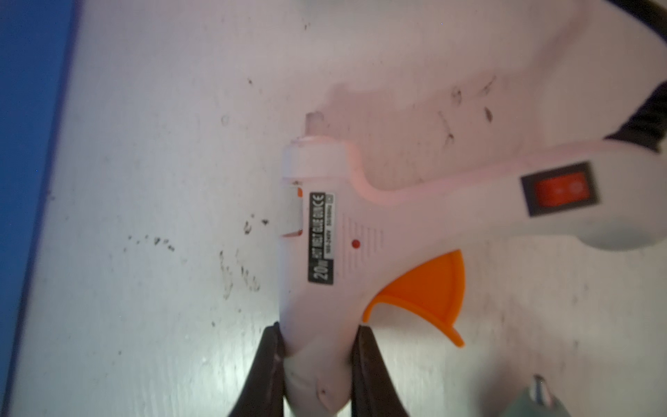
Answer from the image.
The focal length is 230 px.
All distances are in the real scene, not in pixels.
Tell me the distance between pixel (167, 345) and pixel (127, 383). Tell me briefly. Close to 1.2 inches.
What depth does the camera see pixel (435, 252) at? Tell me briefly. Around 3.2 inches.
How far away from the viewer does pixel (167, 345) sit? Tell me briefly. Around 4.7 inches.
